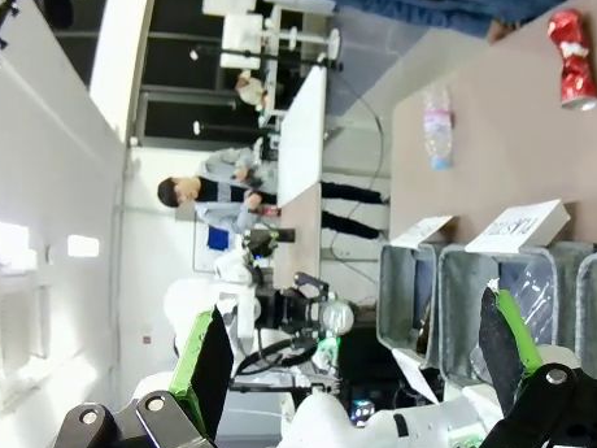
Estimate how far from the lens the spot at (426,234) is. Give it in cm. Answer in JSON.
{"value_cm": 85.1}
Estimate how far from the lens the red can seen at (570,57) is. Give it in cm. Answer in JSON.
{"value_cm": 50.3}
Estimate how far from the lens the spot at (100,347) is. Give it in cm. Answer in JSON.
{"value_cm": 411.5}
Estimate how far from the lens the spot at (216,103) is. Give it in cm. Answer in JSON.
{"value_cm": 520.9}
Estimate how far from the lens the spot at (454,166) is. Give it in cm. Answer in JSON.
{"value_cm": 87.3}
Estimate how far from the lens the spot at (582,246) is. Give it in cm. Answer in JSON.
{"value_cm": 50.4}
